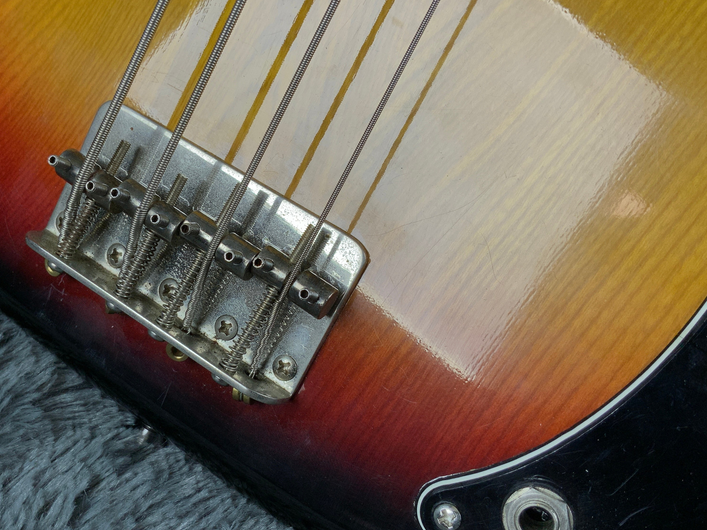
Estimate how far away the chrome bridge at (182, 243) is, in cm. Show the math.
Edge pixels: (56, 208), (313, 358)
True size: about 6.9 cm
Size in the image = sqrt((313 - 56)^2 + (358 - 208)^2) = 298 px
Focal length: about 800 px
Depth = focal length * true size / size in the image = 800 * 6.9 / 298 = 18.5 cm
